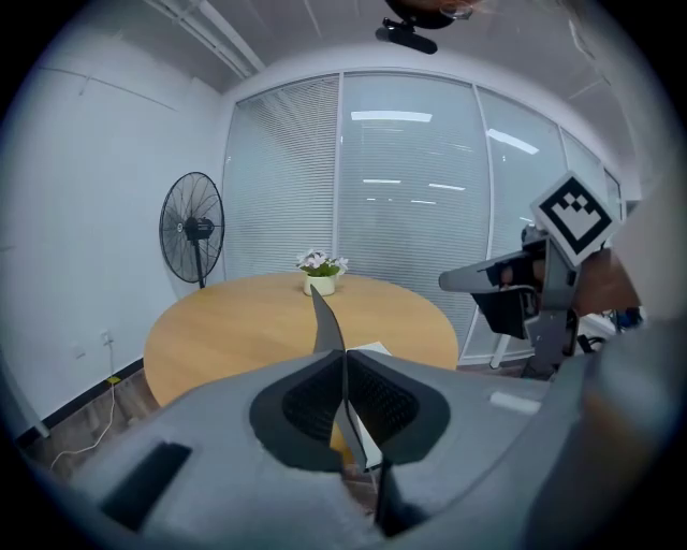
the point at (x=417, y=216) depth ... 984mm
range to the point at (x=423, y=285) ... 1060mm
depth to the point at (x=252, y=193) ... 1142mm
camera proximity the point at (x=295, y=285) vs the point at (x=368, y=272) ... The point at (x=295, y=285)
